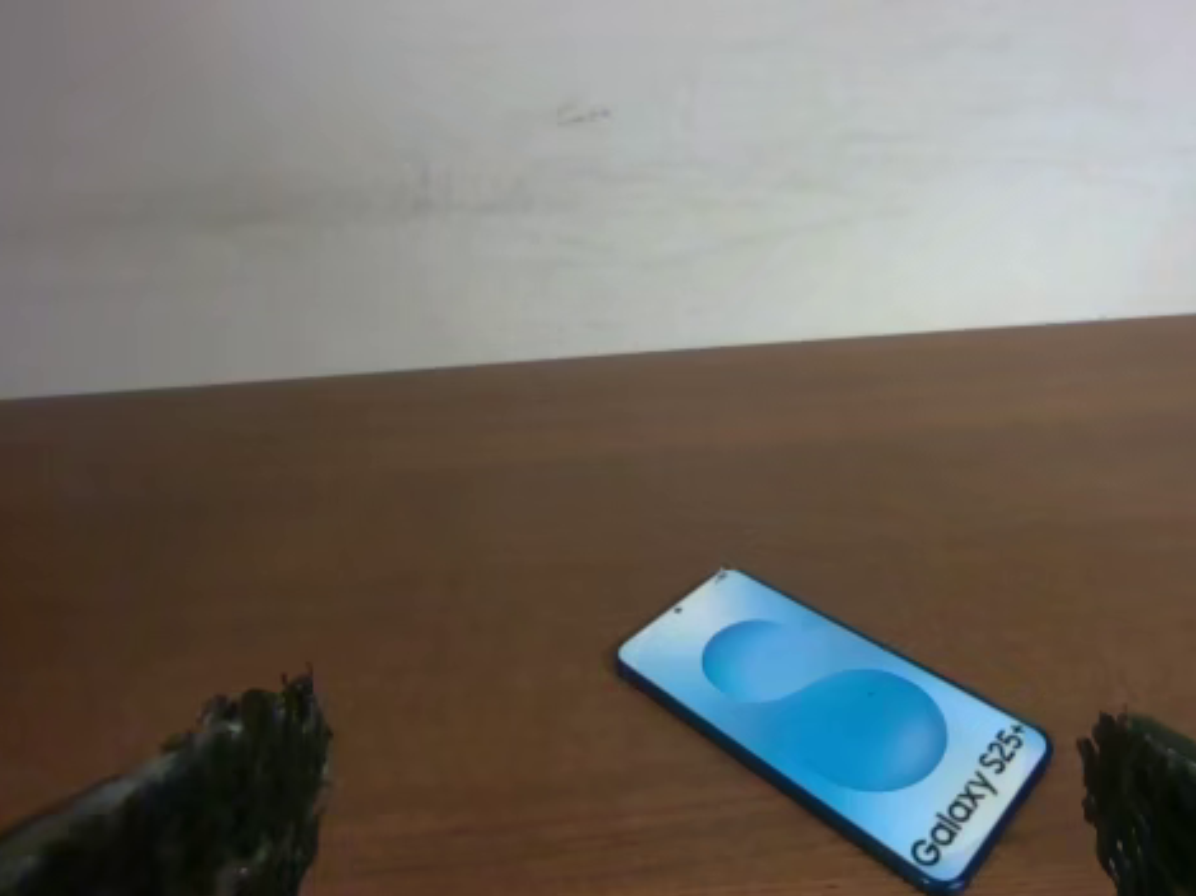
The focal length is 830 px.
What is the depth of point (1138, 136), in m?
0.566
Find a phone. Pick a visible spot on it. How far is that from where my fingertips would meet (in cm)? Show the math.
Where the fingertips would meet: at (713, 753), depth: about 9.5 cm
Phone: at (899, 754), depth: about 29.1 cm
Forward = object depth - fingertip depth = 29.1 - 9.5 = 19.6 cm
Right of the fingertips: about 6.3 cm
Down from the fingertips: about 7.0 cm
Straight-line distance = sqrt(forward^2 + right^2 + down^2) = sqrt(19.6^2 + 6.3^2 + 7.0^2) = 21.7 cm
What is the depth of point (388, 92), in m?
0.530
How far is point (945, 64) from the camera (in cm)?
53.7
